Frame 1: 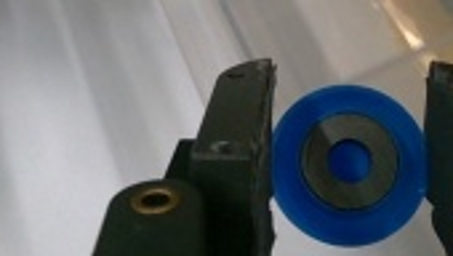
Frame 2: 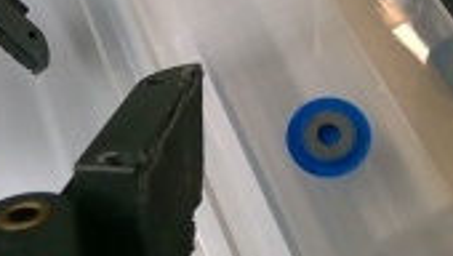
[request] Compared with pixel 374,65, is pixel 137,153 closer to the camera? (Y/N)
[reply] Y
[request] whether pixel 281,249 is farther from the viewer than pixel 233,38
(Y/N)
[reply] N
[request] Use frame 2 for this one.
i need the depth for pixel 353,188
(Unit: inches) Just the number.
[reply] 8.8
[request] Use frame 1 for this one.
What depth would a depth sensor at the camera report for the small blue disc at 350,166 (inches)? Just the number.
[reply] 3.5
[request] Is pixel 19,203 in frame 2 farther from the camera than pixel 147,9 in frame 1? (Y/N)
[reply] N
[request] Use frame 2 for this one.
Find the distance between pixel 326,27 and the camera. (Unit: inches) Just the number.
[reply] 9.8
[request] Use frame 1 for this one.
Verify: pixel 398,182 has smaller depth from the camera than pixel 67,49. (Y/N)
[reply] Y
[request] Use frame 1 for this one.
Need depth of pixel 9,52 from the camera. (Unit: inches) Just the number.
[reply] 10.4
